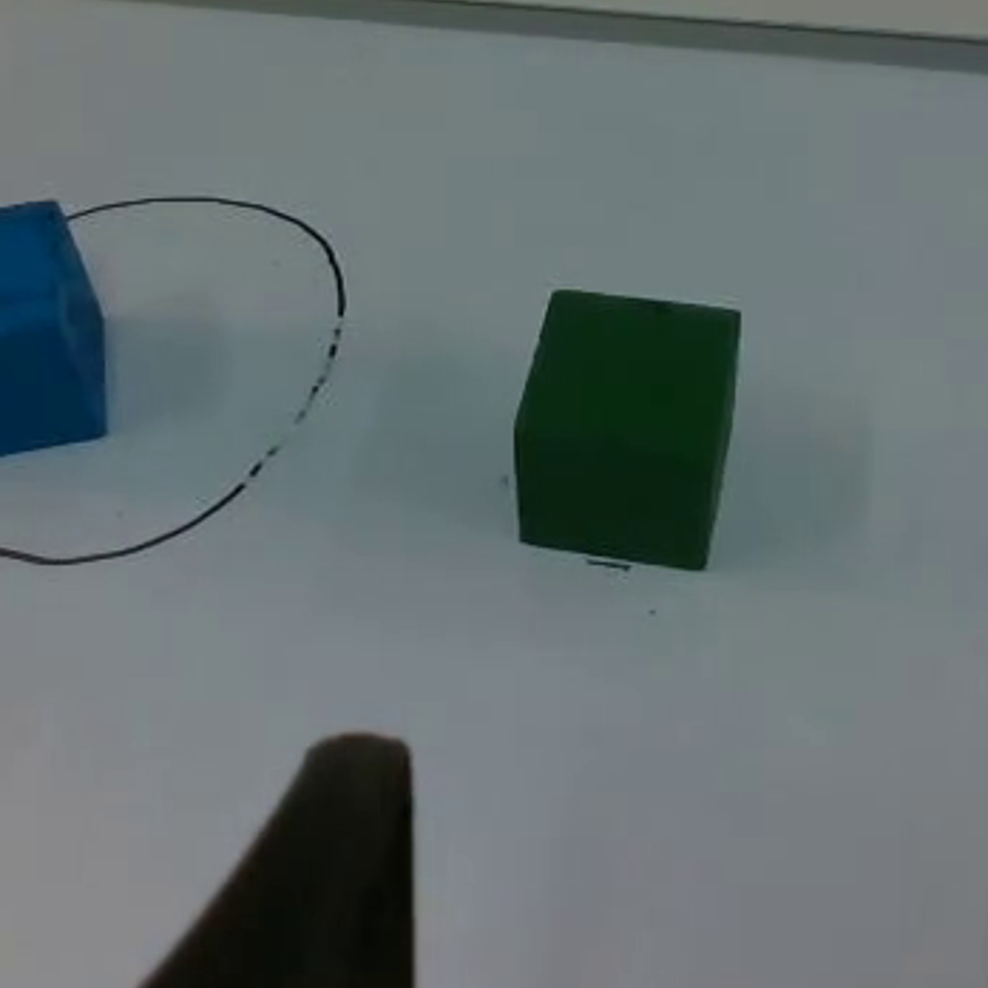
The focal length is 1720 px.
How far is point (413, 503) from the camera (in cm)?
46.3
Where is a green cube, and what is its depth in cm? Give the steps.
Position in the image: (634, 379)
Opposite edges: (605, 555), (641, 299)
Apparent size = √((641 − 605)² + (555 − 299)²) = 259 px
Physical size ≈ 6.6 cm
Depth = focal length × physical size ÷ apparent size = 1720 × 6.6 ÷ 259 = 43.8 cm
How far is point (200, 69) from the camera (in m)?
0.593
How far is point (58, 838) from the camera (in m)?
0.407
